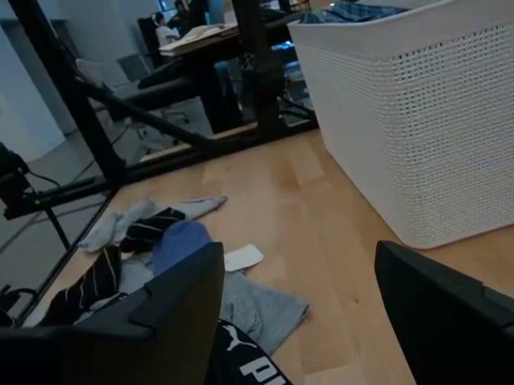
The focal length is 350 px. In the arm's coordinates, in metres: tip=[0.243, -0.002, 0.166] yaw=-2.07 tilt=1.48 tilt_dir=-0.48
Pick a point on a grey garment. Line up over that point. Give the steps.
Grey garment: pixel (260, 309)
Spot straight below the gripper: below the picture
Offset right in the picture ~ -0.063 m
Offset up in the picture ~ 0.163 m
Picture right, in the arm's axes = (cos(yaw), sin(yaw)) = (cos(-2.07), sin(-2.07)) = (-0.479, -0.878)
Picture up, in the arm's axes = (-sin(yaw), cos(yaw)) = (0.878, -0.479)
Move = offset right * picture right + offset up * picture up = -0.063 * (-0.479, -0.878) + 0.163 * (0.878, -0.479) = (0.173, -0.023) m
Goal = tip + move = (0.243, -0.002) + (0.173, -0.023) = (0.416, -0.025) m
Distance to move = sqrt(0.173**2 + (-0.023)**2) = 0.175 m
Lined up to begin with (within 0.02 m)? 0.175 >= 0.02, so no
